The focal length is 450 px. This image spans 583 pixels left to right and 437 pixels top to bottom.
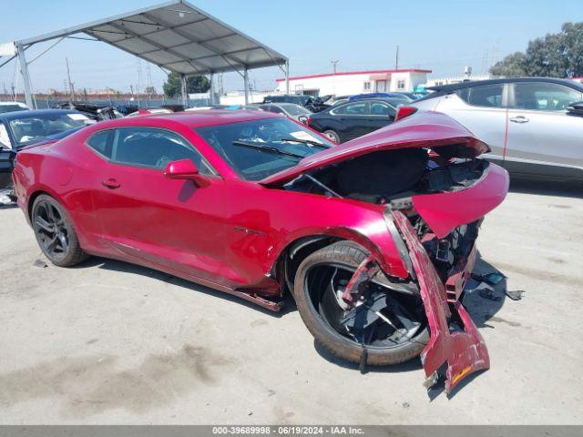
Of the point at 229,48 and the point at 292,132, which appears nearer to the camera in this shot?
the point at 292,132

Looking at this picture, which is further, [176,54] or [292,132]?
[176,54]

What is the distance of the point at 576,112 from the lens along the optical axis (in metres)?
5.91

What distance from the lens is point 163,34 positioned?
20188mm

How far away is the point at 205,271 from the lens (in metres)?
3.29

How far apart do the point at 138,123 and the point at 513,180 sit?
6.31m

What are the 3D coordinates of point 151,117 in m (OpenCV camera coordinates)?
(-1.20, -0.86, 3.84)

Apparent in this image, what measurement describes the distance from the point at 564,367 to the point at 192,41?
861 inches

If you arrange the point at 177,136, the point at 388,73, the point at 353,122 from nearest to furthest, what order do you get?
the point at 177,136, the point at 353,122, the point at 388,73

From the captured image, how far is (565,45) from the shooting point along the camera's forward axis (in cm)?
5972

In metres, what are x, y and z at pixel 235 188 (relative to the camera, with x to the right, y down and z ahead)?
(-0.39, -0.21, 3.09)

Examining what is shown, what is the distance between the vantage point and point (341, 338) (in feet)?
8.63

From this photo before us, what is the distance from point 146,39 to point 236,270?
2095cm

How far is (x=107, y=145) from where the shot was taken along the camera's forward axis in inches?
156

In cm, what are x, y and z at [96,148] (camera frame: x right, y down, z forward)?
(-175, -63, 402)

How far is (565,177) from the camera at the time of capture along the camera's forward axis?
6.13m

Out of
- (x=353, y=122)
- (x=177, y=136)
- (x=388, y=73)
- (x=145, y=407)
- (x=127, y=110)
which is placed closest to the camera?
(x=145, y=407)

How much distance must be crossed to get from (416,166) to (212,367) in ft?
6.06

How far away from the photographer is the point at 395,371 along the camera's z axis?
8.65ft

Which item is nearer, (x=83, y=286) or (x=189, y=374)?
(x=189, y=374)

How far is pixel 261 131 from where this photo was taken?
3818 mm

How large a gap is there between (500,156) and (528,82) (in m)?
1.10

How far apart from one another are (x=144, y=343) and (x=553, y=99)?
6131 mm
